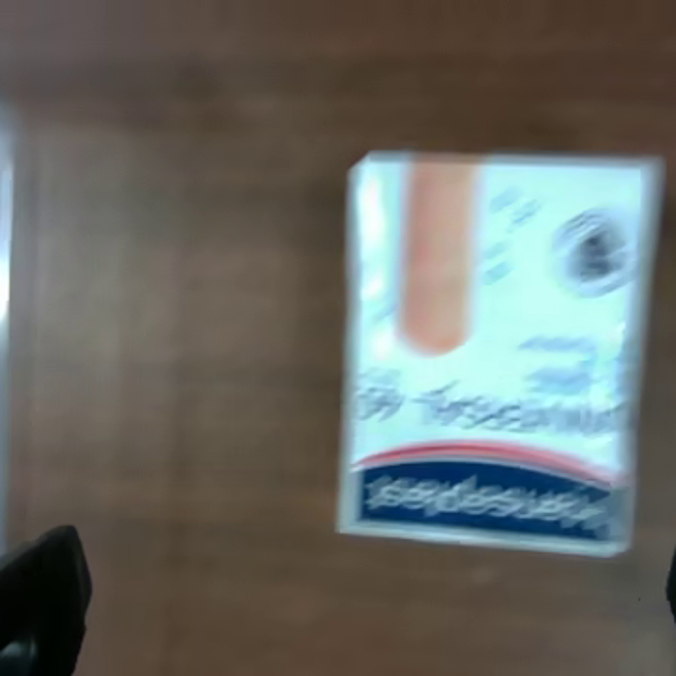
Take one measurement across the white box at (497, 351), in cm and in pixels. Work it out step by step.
Actual size ≈ 10.8 cm
Opposite edges: (489, 545), (507, 155)
Apparent size = √((507 − 489)² + (545 − 155)²) = 390 px
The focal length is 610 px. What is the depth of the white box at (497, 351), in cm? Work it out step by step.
Depth = focal length × actual size ÷ apparent size = 610 × 10.8 ÷ 390 = 16.9 cm
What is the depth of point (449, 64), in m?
0.204
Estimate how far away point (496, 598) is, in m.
0.208
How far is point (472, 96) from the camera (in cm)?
20.3
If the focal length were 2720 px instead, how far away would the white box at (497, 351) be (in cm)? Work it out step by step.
Depth = focal length × actual size ÷ apparent size = 2720 × 10.8 ÷ 390 = 75.3 cm
